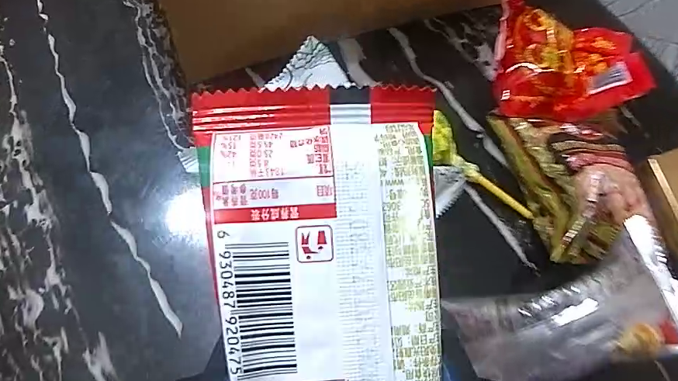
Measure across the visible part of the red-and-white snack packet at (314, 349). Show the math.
True span ≈ 4.7 cm
Opposite edges: (225, 355), (439, 341)
Span in pixels = √((439 − 225)² + (355 − 341)²) = 214 px
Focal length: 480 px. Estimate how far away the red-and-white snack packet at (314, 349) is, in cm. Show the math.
Distance from the camera = focal length × true span / span in pixels = 480 × 4.7 / 214 = 10.5 cm
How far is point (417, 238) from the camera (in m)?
0.11
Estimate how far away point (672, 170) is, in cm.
19.5
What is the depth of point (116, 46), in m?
0.25
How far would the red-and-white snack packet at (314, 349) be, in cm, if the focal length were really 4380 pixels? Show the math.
Distance from the camera = focal length × true span / span in pixels = 4380 × 4.7 / 214 = 96.2 cm
